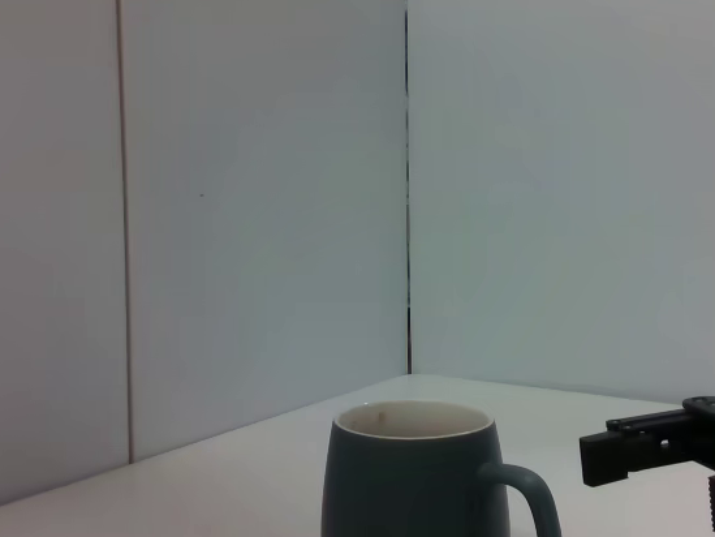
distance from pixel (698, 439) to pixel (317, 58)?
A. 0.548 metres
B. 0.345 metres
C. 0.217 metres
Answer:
A
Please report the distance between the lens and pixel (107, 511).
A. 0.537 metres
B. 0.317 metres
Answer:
A
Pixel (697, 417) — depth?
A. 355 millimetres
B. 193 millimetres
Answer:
A
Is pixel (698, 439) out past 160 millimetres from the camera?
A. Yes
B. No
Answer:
A
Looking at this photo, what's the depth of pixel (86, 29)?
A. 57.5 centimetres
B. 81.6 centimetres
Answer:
A
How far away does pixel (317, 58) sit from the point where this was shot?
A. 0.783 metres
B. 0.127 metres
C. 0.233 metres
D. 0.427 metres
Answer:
A
